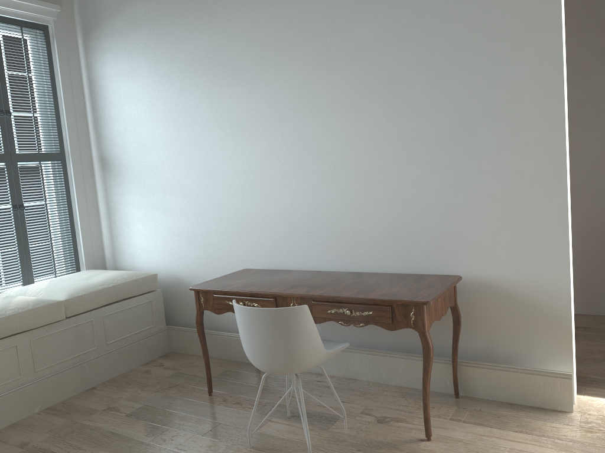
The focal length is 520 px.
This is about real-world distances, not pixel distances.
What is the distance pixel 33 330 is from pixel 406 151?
2.39 m

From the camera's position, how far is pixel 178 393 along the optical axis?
3.18m

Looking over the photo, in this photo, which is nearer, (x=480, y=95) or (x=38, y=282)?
(x=480, y=95)

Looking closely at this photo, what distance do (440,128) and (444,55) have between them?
1.22ft

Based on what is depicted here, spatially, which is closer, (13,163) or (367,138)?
(367,138)

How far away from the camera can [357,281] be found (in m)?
2.79

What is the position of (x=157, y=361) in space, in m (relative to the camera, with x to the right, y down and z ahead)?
(-1.05, 0.98, 3.78)

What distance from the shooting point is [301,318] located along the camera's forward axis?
222 centimetres

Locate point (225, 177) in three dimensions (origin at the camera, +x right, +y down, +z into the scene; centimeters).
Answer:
(-53, -33, 359)

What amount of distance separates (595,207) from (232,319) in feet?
9.14

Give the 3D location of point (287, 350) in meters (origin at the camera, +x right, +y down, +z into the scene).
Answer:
(-0.06, 0.53, 2.24)

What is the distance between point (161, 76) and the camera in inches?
148

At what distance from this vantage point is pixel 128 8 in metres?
3.85

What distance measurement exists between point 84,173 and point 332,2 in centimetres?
246

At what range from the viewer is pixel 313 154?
320cm

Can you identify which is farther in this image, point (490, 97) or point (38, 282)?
point (38, 282)

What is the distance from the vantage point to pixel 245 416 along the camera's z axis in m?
2.80

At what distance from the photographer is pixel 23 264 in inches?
149

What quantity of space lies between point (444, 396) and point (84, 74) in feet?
11.7

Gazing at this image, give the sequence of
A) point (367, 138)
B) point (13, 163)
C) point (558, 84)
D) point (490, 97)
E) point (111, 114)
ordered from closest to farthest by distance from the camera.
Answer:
point (558, 84), point (490, 97), point (367, 138), point (13, 163), point (111, 114)

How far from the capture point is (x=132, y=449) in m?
2.55

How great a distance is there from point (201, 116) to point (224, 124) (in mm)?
217

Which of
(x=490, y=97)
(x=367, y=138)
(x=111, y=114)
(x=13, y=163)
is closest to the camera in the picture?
(x=490, y=97)
